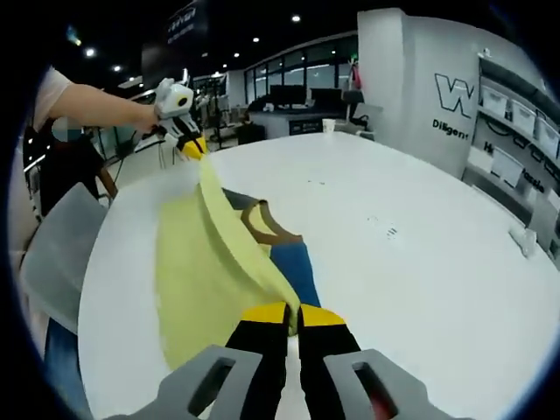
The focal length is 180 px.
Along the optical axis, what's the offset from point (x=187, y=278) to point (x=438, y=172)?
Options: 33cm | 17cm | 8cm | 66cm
33cm
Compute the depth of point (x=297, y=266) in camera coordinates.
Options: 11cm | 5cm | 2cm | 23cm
23cm
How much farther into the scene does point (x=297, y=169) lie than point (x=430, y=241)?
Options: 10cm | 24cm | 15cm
24cm
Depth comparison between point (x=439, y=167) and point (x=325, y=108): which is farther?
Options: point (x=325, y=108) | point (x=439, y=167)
point (x=325, y=108)
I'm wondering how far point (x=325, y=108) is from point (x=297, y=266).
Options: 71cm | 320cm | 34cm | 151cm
320cm
